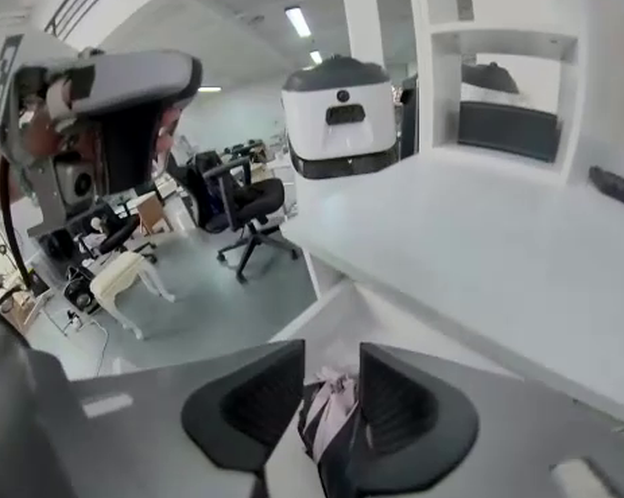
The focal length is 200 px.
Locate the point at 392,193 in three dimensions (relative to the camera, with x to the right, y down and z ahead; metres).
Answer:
(0.104, -0.073, 0.244)

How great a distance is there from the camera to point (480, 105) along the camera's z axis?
27.4 centimetres

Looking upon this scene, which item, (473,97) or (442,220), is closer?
(442,220)

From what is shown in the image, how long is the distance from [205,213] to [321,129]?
80.3 centimetres

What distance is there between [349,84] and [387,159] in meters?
0.365

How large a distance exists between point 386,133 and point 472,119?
1.744 ft

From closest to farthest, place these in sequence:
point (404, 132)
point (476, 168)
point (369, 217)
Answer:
point (369, 217), point (476, 168), point (404, 132)

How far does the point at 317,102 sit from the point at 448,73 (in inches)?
21.44

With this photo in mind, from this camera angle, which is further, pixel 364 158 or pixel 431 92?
pixel 364 158

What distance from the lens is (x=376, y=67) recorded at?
0.662 m

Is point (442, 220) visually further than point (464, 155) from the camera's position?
No

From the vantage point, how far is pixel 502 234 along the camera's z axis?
0.139 meters

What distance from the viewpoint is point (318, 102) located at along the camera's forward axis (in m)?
0.713

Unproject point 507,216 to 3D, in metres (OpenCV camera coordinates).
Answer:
(0.202, -0.034, 0.155)

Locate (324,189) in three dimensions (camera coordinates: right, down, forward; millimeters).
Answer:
(54, -279, 917)

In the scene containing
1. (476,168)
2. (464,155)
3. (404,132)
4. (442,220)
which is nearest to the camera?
(442,220)

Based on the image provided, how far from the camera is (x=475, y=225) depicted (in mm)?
158

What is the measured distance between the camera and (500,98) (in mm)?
577

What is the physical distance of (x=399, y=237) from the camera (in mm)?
173

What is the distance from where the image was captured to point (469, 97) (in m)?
0.618

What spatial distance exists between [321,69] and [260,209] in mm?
766

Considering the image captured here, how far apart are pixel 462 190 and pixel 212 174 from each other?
96.9 cm

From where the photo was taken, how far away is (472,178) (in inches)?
9.30
